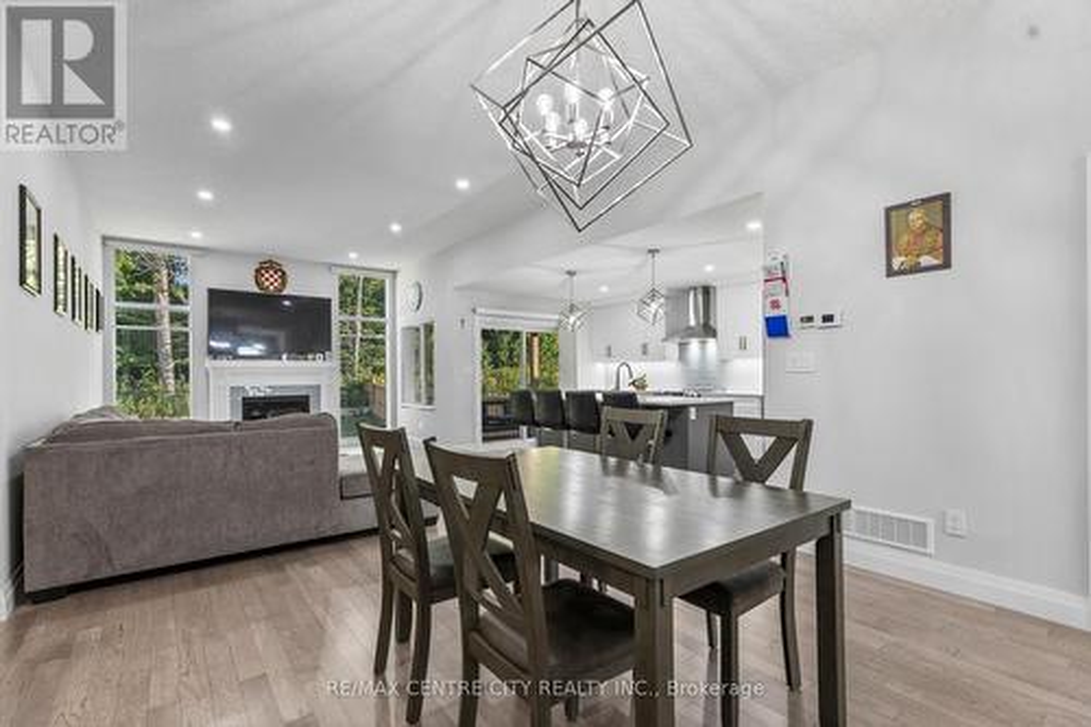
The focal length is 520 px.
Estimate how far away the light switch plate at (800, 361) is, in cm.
331.8
